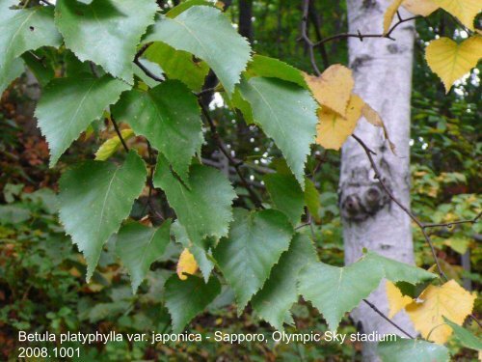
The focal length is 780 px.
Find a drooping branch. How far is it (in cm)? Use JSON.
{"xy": [229, 155], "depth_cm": 57.7}
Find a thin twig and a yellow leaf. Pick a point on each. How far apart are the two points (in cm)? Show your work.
Thin twig: pixel (400, 204), depth ≈ 70.0 cm
Yellow leaf: pixel (439, 309), depth ≈ 62.7 cm
Gap across the image ≈ 8.3 cm
Depth gap = 70.0 - 62.7 = 7.3 cm
Straight-line distance = sqrt(gap across the image^2 + depth gap^2) = sqrt(8.3^2 + 7.3^2) = 11.1 cm
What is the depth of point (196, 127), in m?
0.490
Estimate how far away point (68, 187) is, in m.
0.501
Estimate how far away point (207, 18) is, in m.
0.509
